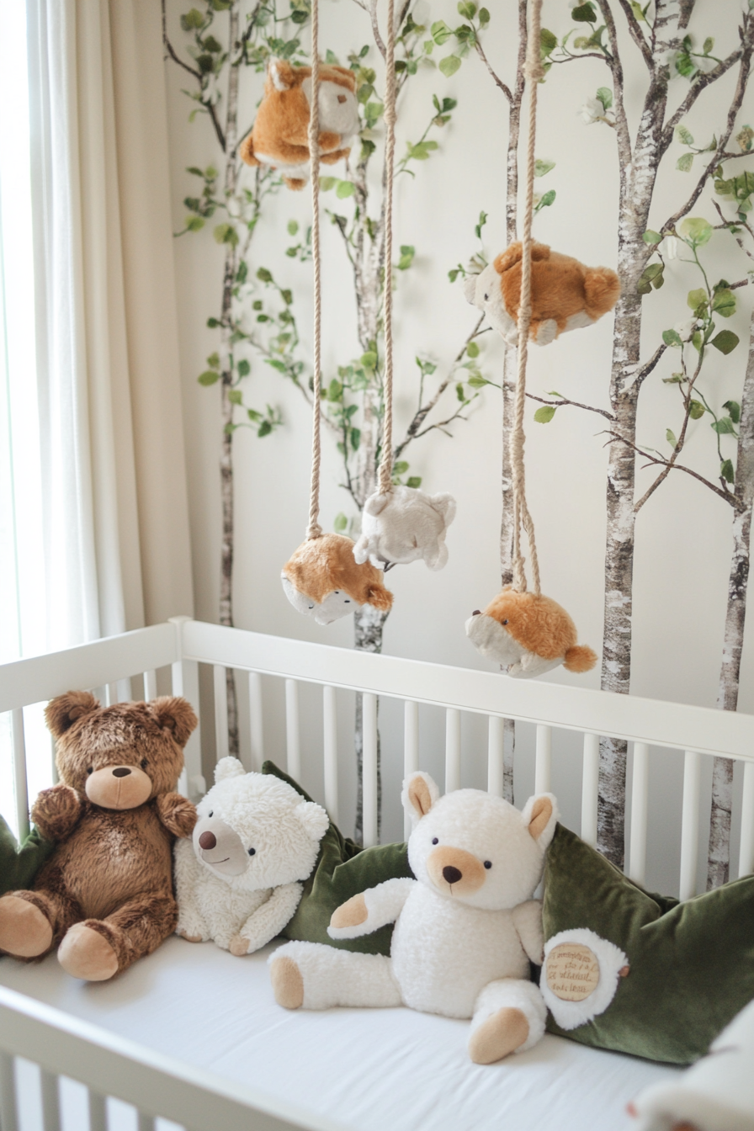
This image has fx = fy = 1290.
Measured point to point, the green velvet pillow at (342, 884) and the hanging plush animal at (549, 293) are 0.8 metres apart.
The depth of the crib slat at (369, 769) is 1.7 metres.
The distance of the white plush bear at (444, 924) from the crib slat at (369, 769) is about 0.3 metres.
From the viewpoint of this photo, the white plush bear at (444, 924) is 1.5 metres away.
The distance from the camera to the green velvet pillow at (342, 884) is 1.6 metres.
